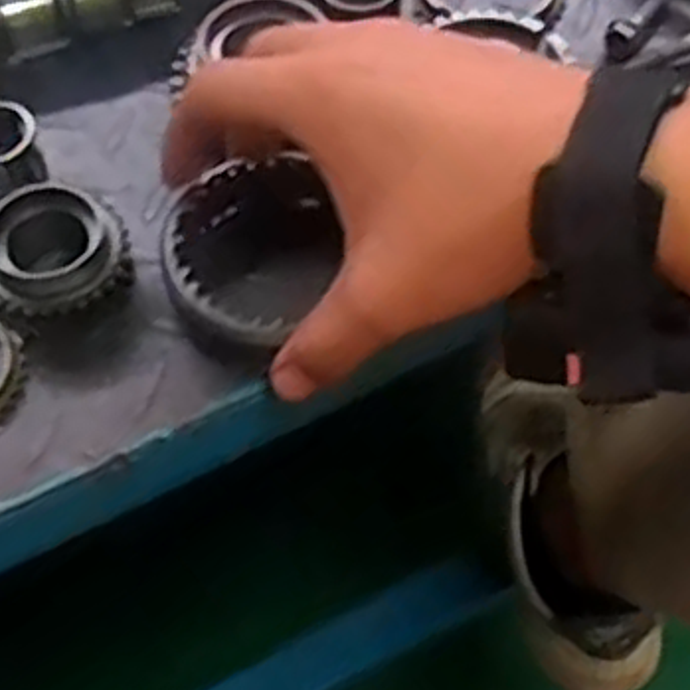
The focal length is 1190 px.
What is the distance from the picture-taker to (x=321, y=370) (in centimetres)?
39.1

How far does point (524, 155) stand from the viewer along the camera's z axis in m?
0.32

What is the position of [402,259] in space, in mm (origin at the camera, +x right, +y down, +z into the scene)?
(17, -25, 346)

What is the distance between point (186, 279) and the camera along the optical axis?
0.41m

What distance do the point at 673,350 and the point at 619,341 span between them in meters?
0.05

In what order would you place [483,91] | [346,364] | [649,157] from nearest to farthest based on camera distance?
[649,157] < [483,91] < [346,364]

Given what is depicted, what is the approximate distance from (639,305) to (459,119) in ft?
0.25

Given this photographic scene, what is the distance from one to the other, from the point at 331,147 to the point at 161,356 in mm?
110

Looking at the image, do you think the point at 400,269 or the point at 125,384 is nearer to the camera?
the point at 400,269

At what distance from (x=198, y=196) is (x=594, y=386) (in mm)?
180

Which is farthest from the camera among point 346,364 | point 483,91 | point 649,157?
point 346,364

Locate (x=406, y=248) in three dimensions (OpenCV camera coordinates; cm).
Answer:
(1.8, -2.8, 34.5)

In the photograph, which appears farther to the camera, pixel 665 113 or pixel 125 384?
pixel 125 384

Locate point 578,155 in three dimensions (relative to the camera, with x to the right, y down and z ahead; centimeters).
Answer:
(6.0, -4.9, 31.2)

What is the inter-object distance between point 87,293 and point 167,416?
51 mm

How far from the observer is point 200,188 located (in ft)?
1.41

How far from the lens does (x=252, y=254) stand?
1.447ft

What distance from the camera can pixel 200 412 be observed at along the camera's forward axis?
1.344 ft

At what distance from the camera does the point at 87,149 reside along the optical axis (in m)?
0.47

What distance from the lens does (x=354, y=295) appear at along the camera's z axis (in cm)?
36.5

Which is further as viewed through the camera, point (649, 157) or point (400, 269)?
point (400, 269)

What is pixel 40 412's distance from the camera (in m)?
0.41

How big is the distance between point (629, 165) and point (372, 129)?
0.08 metres
